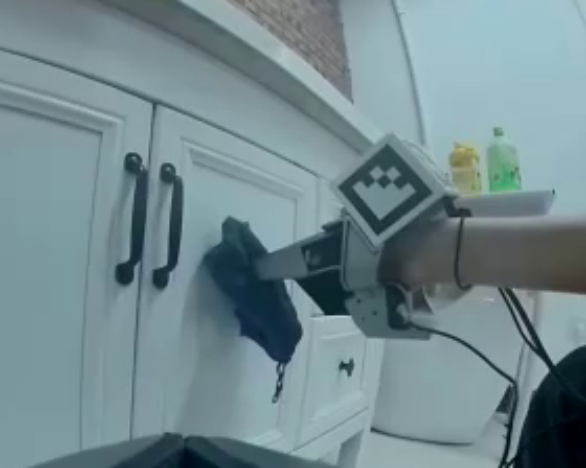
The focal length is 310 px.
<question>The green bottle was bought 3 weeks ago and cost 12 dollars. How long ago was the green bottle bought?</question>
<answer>3 weeks ago</answer>
<question>Tell me the distance from the camera to the spot at pixel (350, 72).</question>
<answer>80.6 inches</answer>
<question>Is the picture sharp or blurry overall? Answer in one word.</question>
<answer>Blurry</answer>
<question>I'd like to know the distance between the cloth located at (252, 297) and the spot at pixel (285, 24).</question>
<answer>63.3 inches</answer>
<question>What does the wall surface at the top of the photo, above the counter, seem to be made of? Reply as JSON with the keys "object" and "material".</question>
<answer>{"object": "wall", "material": "brick"}</answer>
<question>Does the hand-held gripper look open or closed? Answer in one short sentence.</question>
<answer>The gripper looks closed on the item it is holding.</answer>
